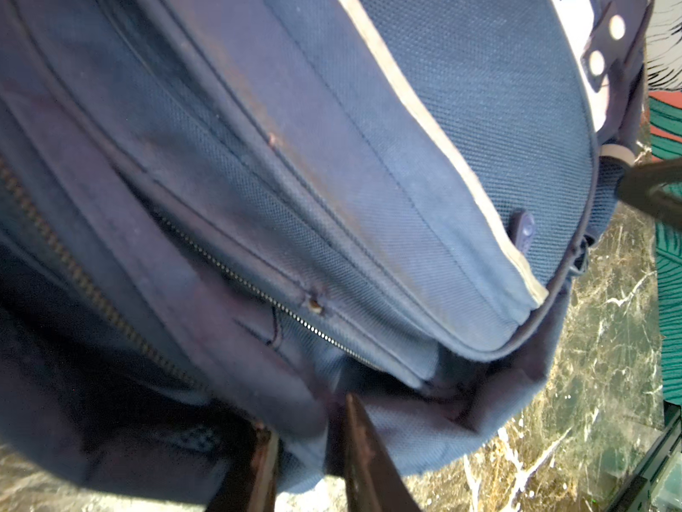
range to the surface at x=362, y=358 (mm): 107
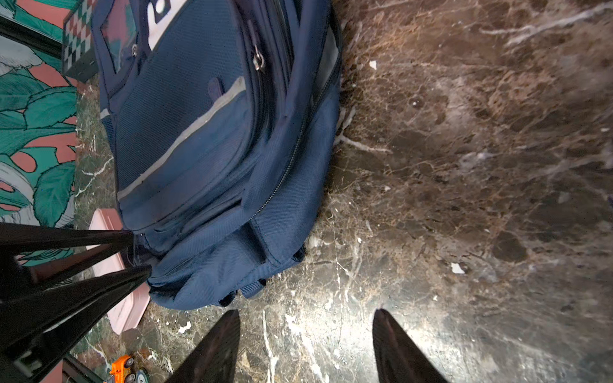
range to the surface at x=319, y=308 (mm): 192
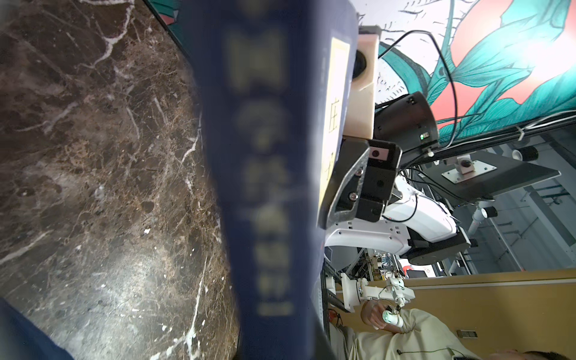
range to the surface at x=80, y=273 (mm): 199
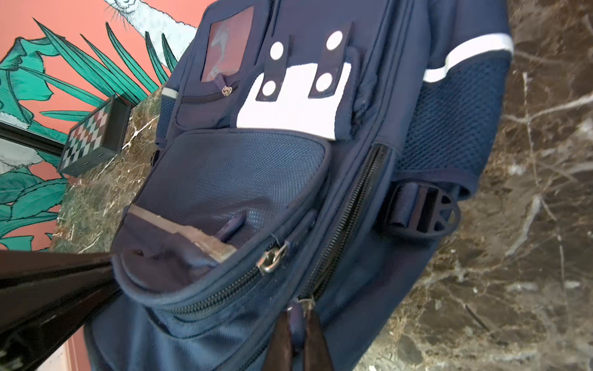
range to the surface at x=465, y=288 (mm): 154
